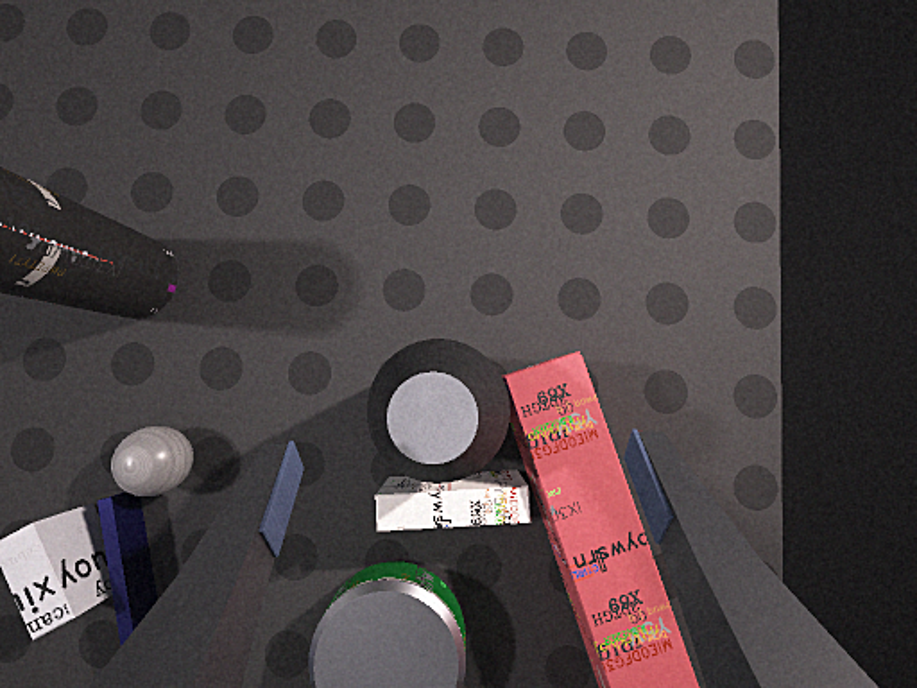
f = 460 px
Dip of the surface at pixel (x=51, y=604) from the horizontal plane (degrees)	0
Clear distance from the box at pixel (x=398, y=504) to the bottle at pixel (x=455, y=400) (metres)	0.015
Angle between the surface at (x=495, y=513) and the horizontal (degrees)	1
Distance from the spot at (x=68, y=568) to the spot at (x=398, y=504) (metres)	0.185
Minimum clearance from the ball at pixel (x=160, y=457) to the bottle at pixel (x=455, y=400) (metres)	0.122
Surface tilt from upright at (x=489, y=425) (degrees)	32
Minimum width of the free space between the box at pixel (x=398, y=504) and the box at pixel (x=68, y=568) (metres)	0.165
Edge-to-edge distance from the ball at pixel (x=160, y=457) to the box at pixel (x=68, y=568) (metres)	0.037
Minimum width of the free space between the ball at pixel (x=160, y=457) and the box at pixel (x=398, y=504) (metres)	0.115
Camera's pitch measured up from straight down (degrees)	5
